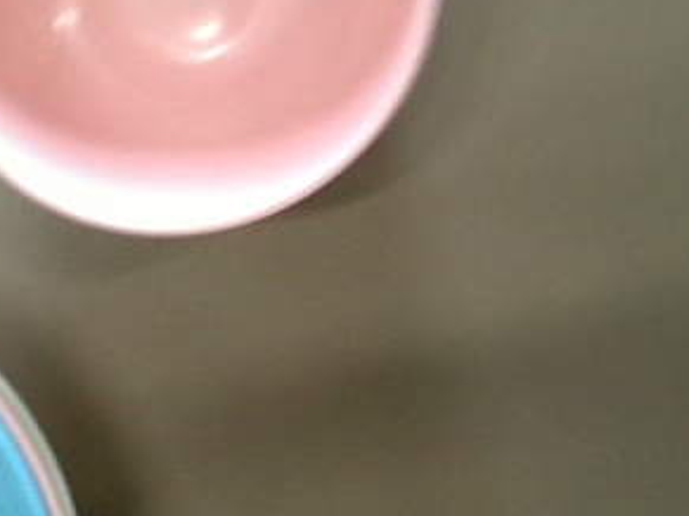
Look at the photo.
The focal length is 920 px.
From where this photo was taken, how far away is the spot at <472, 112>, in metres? 0.285
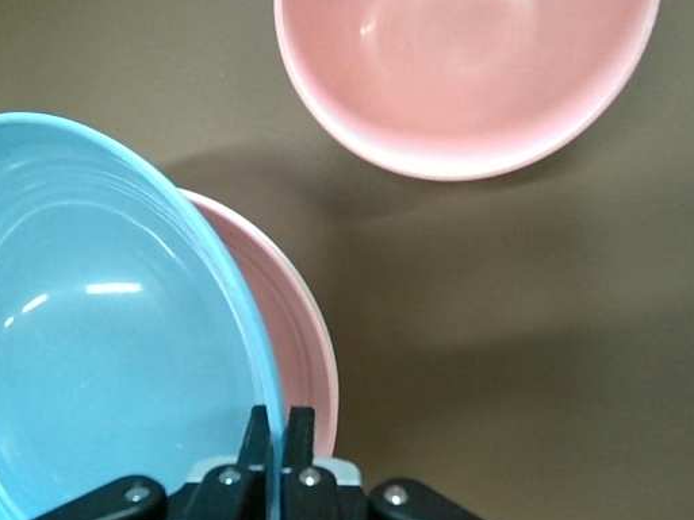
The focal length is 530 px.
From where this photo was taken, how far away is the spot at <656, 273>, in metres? 0.245
